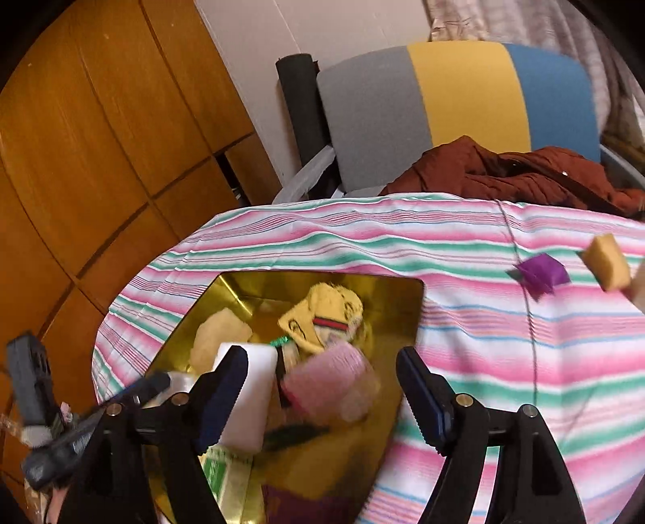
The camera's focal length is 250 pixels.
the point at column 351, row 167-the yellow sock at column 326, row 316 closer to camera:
the yellow sock at column 326, row 316
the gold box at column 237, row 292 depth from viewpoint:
345 millimetres
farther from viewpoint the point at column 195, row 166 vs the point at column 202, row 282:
the point at column 195, row 166
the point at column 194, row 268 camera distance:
495 millimetres
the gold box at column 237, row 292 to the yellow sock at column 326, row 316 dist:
184 millimetres
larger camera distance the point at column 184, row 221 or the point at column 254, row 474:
the point at column 184, row 221
